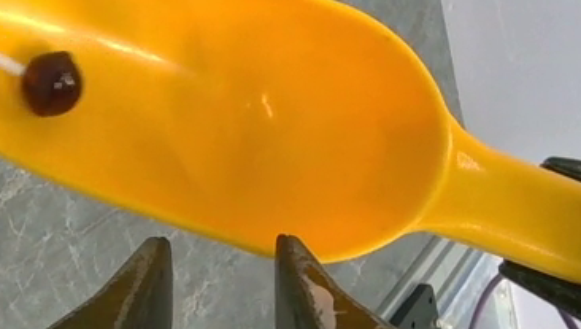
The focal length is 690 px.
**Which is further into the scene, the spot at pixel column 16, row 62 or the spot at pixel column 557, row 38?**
the spot at pixel column 557, row 38

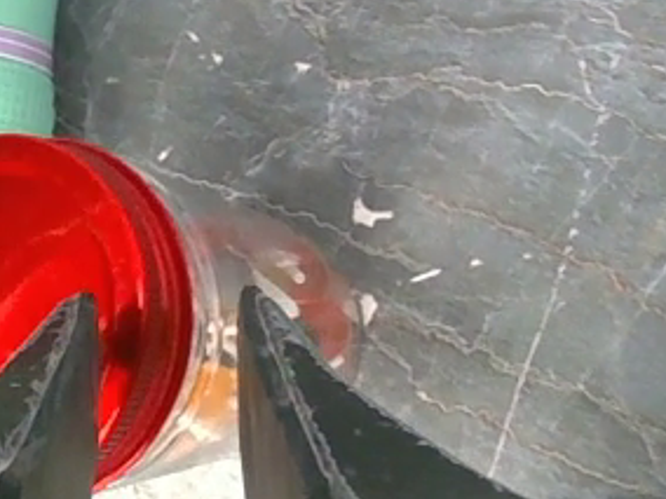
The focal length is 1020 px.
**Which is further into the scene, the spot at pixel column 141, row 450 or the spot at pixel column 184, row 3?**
the spot at pixel column 184, row 3

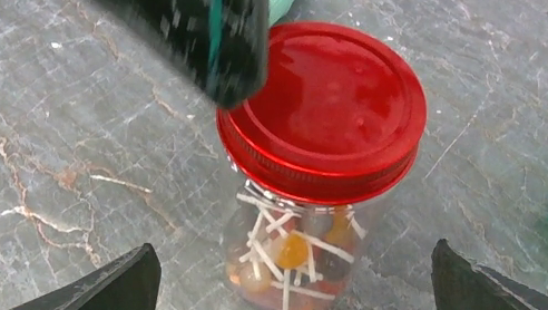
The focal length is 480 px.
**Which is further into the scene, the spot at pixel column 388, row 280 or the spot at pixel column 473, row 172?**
the spot at pixel column 473, row 172

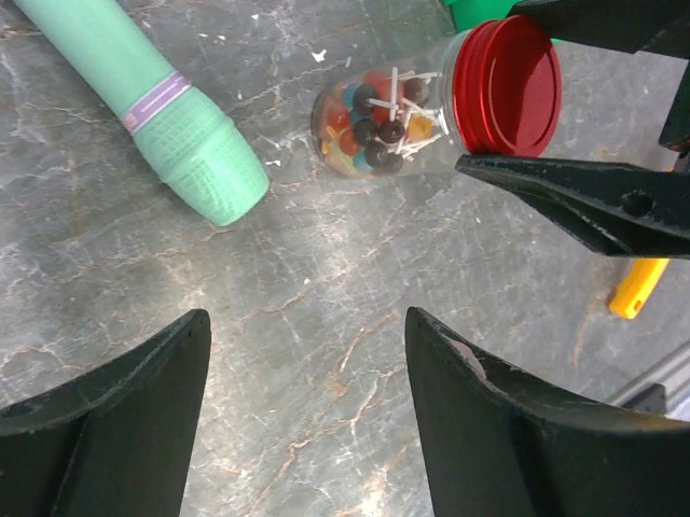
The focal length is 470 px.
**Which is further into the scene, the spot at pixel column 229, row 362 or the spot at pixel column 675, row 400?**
the spot at pixel column 675, row 400

